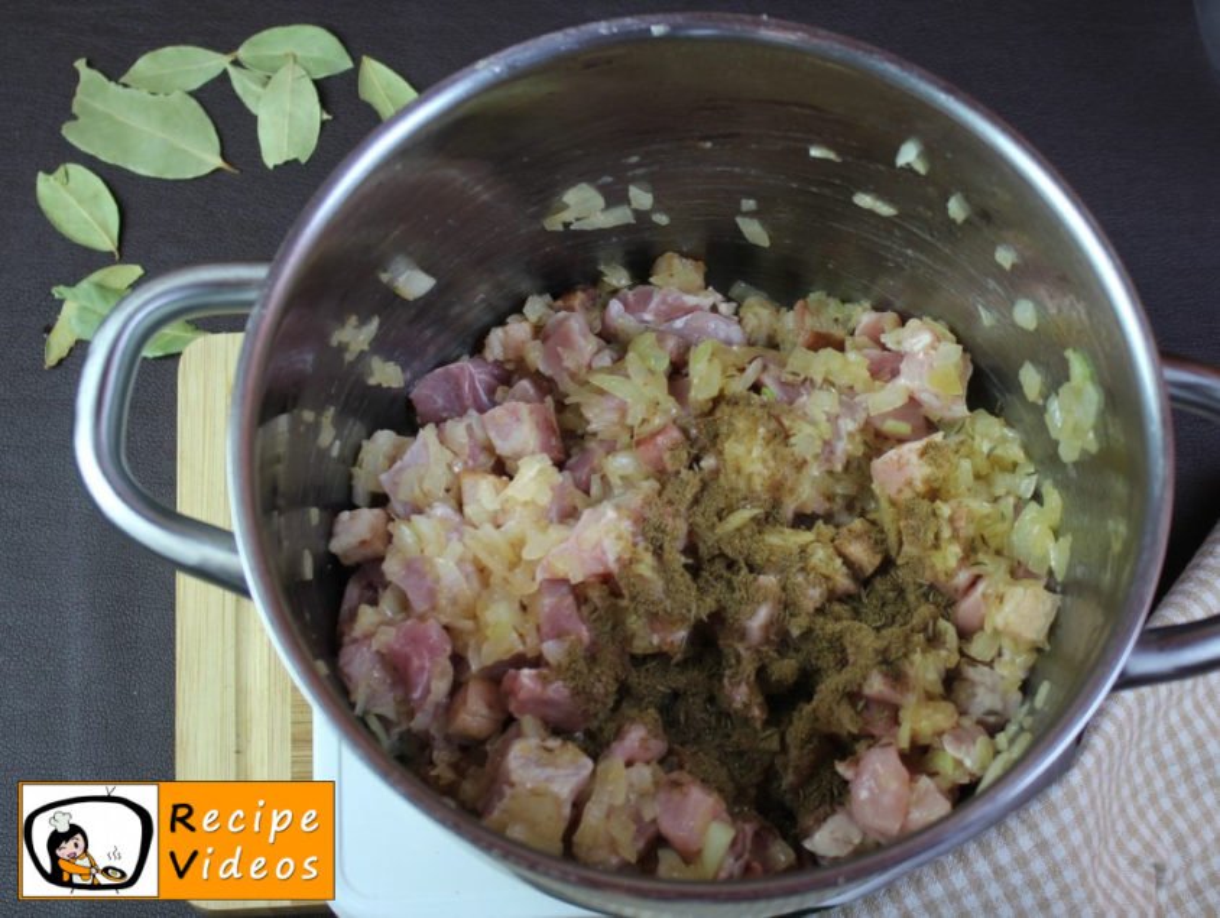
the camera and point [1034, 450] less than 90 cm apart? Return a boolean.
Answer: true
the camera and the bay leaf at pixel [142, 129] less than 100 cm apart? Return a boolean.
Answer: true
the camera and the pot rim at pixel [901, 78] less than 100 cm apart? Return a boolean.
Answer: true
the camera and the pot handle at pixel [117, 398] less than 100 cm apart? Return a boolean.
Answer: true
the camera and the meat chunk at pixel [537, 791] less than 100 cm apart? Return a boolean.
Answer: true
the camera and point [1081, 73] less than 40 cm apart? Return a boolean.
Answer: false
